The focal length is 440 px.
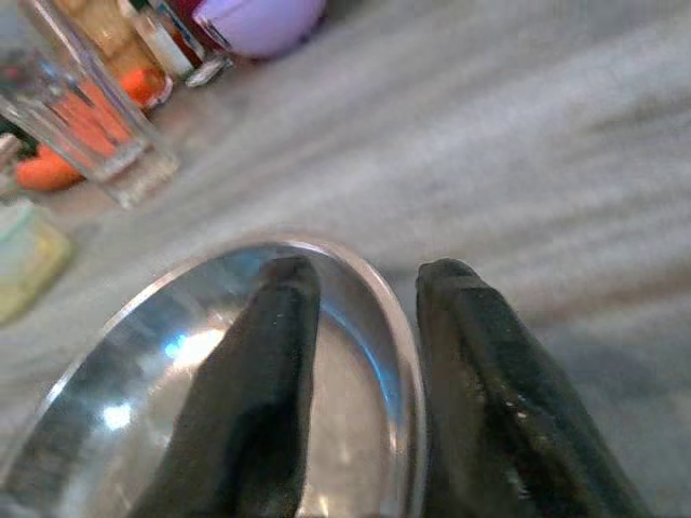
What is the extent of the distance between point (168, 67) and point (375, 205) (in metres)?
0.439

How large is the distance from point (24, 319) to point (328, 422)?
260mm

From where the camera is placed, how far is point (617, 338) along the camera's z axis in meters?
0.105

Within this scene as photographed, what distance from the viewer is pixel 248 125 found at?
316mm

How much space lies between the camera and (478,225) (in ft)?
0.487

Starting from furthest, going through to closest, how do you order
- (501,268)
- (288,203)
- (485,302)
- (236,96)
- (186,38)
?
(186,38) > (236,96) > (288,203) > (501,268) > (485,302)

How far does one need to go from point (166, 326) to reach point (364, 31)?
0.251m

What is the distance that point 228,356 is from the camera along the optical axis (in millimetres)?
65

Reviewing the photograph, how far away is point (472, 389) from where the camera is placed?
6.4 centimetres

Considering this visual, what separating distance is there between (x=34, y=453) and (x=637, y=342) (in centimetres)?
20.2

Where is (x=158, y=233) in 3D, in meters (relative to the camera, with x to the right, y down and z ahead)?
(-0.118, -0.012, 0.275)

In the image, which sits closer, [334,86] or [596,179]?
[596,179]

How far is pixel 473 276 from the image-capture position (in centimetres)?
9.5

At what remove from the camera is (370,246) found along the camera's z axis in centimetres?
16.8

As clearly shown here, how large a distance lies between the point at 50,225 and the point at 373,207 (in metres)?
0.280

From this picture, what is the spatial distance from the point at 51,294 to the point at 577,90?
328 mm

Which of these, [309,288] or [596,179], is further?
[596,179]

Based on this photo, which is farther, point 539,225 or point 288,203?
point 288,203

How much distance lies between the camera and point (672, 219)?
0.116 metres

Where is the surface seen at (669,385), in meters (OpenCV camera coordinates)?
(0.069, 0.028, 0.094)

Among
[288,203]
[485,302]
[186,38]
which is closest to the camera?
[485,302]

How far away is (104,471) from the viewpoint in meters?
0.169

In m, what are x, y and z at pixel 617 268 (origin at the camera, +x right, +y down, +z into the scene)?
(0.071, 0.004, 0.115)
